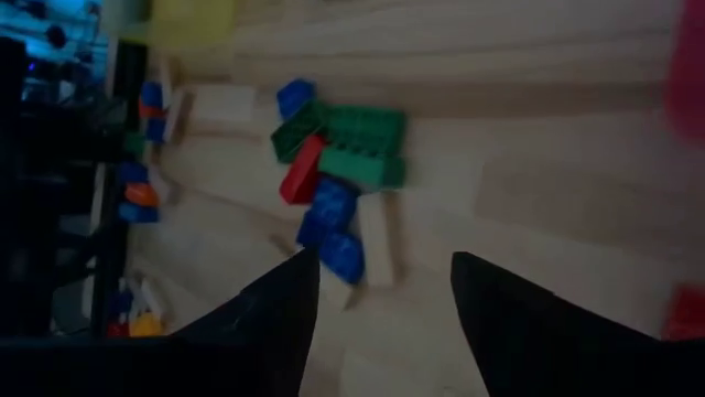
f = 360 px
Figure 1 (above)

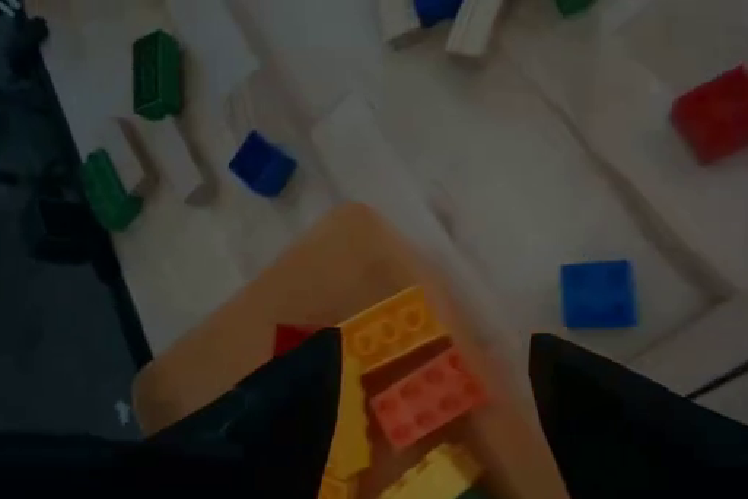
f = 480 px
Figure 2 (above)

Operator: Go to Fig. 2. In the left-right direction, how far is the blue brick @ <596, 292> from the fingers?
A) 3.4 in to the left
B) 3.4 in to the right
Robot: B
